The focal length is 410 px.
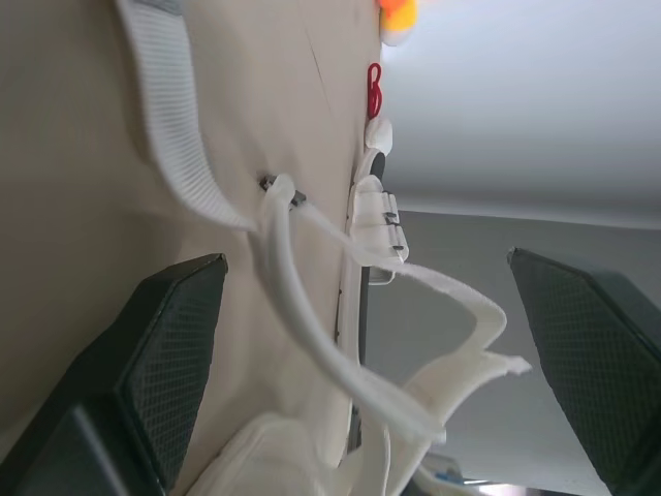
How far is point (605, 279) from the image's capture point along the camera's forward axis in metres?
0.073

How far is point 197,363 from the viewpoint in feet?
0.258

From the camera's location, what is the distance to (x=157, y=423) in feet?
0.207

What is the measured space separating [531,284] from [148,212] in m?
0.088

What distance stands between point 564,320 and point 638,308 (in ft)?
0.049

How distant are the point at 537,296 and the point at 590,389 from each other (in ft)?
0.082

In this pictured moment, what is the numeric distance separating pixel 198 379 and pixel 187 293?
1.8cm

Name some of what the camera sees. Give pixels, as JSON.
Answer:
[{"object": "thin strap", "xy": [170, 124]}]

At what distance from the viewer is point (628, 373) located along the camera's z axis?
0.062m

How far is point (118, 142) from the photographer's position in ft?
0.258

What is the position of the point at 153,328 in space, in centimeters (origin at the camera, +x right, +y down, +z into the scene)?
(-2.9, 1.3, 6.3)

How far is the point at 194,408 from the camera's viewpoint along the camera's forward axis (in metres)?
0.077

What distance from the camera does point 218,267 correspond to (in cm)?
8.9

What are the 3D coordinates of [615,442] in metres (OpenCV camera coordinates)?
(0.046, 0.032, 0.066)

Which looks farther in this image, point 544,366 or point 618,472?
point 544,366

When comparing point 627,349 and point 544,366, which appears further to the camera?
point 544,366

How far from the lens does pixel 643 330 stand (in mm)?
61
